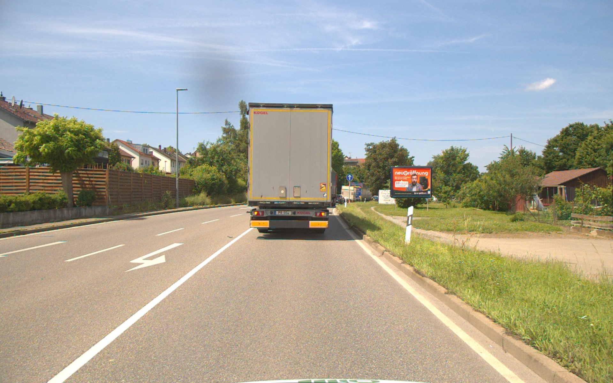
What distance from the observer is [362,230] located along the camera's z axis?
17.7 metres

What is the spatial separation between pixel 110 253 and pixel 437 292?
302 inches

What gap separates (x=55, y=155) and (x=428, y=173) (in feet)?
112

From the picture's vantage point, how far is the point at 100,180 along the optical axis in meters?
25.2

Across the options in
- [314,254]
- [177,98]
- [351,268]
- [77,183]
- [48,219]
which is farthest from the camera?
[177,98]

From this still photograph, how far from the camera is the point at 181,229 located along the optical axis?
18.6 m

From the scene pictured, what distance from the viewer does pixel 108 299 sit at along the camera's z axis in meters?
7.01

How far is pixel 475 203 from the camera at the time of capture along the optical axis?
5229 cm

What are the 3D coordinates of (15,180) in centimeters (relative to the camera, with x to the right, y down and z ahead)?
(-1431, -35, 2491)

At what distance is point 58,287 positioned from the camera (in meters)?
7.81

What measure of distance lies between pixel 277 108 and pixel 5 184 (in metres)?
16.8

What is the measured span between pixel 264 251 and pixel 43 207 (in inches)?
462

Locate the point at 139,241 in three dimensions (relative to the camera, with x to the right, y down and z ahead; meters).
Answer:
(-4.78, 1.41, 14.36)

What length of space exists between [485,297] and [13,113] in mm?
54614

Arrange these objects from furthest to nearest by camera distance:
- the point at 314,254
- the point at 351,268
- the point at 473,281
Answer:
the point at 314,254, the point at 351,268, the point at 473,281

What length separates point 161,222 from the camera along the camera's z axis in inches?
881

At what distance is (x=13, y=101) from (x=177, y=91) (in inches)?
1048

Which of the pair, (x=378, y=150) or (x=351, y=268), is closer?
(x=351, y=268)

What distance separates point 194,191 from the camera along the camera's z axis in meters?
43.4

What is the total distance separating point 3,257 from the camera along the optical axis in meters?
10.9

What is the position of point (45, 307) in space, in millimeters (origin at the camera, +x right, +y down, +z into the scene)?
(-3367, 1434, 6522)

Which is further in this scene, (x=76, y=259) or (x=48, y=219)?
(x=48, y=219)

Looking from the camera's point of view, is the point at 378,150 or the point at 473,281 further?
the point at 378,150
